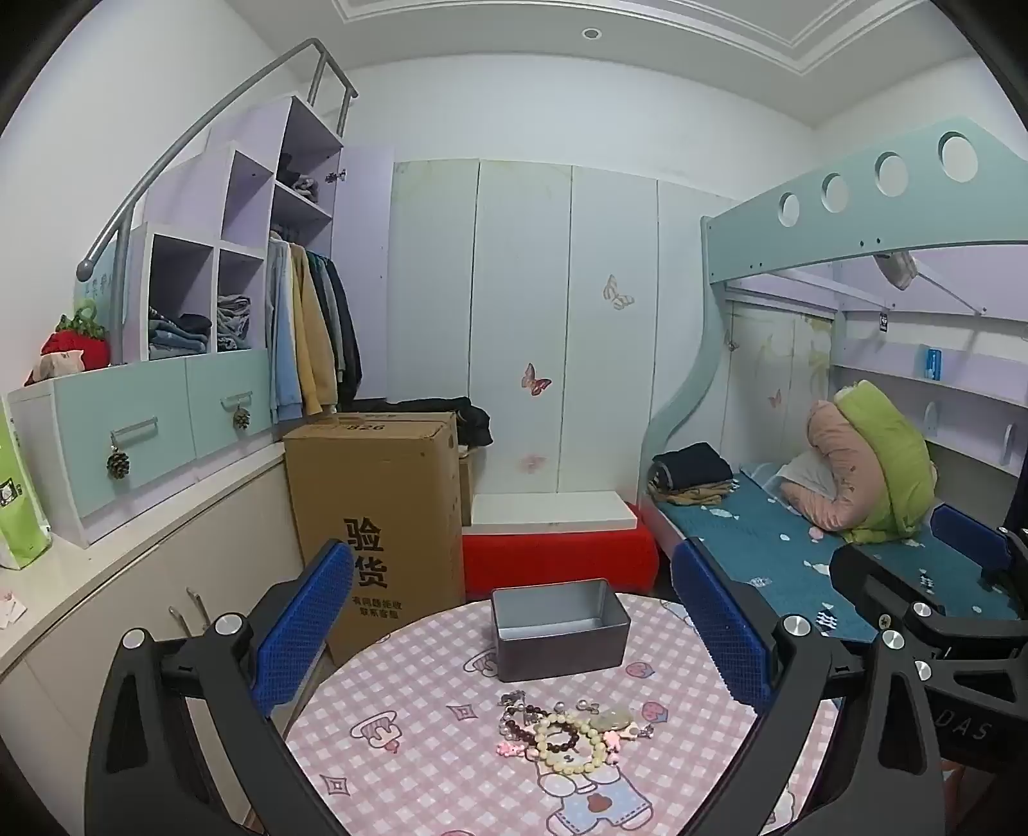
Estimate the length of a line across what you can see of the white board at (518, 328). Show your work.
Physical size ~ 39.5 cm
Edges: (471, 326), (565, 330)
Apparent size = sqrt((565 - 471)**2 + (330 - 326)**2) = 94 px
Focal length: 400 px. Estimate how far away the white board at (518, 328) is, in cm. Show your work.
Distance from the camera = focal length * physical size / apparent size = 400 * 39.5 / 94 = 168.1 cm
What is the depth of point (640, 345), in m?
1.661
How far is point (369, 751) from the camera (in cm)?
26.3
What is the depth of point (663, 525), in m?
1.479
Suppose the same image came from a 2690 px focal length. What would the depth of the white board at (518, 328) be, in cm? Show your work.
Distance from the camera = focal length * physical size / apparent size = 2690 * 39.5 / 94 = 1130.4 cm
